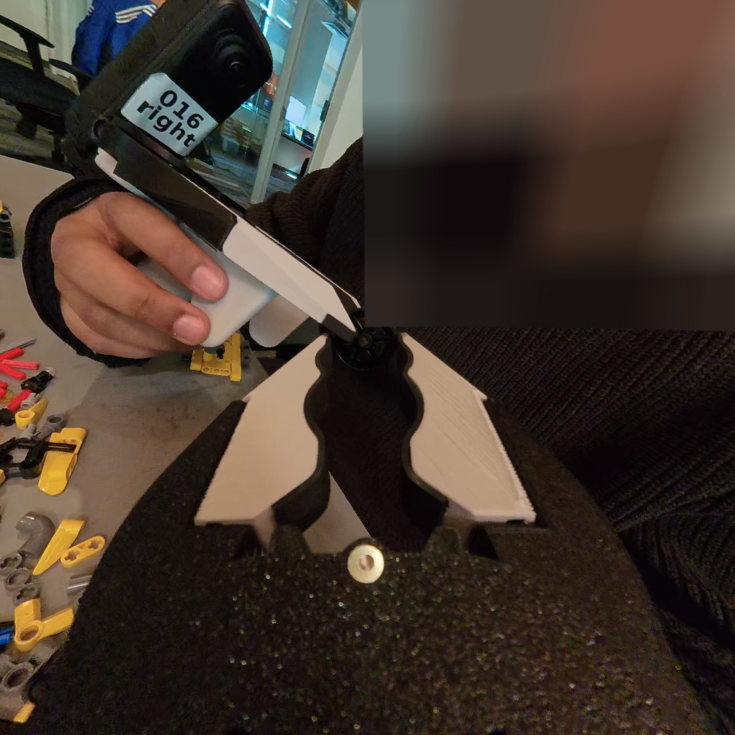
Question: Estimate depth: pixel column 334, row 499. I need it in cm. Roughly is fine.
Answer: 23 cm

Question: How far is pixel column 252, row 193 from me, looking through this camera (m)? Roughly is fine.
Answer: 3.65 m

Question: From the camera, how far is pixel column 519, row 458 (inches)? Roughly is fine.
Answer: 3 in

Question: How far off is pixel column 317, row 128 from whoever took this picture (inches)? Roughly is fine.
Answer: 180 in

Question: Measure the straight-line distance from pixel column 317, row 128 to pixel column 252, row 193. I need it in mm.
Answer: 1854 mm

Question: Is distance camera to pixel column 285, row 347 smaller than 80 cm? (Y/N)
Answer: Y

